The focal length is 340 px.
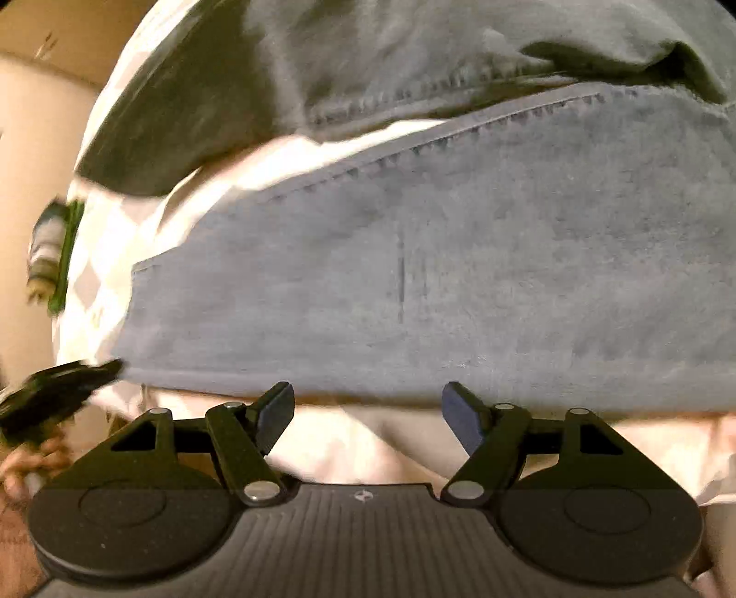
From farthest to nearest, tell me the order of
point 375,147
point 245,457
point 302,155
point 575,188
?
point 302,155 → point 375,147 → point 575,188 → point 245,457

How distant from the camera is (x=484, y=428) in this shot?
0.092 m

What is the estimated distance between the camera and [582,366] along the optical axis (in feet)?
0.636

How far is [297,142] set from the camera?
0.311 meters

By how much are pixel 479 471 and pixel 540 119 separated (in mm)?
234

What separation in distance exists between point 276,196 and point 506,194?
0.198m

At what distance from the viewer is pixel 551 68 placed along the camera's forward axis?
0.184 metres

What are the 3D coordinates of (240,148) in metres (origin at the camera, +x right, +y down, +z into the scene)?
(-0.149, -0.192, 0.341)

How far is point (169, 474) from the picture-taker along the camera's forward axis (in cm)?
5.6

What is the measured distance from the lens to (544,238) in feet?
0.680

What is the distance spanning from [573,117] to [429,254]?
15.6 cm

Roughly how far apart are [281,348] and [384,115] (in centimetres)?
22.1

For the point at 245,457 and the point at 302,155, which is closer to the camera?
the point at 245,457

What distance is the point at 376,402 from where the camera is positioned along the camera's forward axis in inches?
10.29

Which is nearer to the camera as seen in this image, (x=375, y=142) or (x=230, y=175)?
(x=375, y=142)

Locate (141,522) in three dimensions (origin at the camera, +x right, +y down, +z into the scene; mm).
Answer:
(-39, 35, 41)

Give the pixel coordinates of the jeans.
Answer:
[322, 69]

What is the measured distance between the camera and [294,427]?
296mm
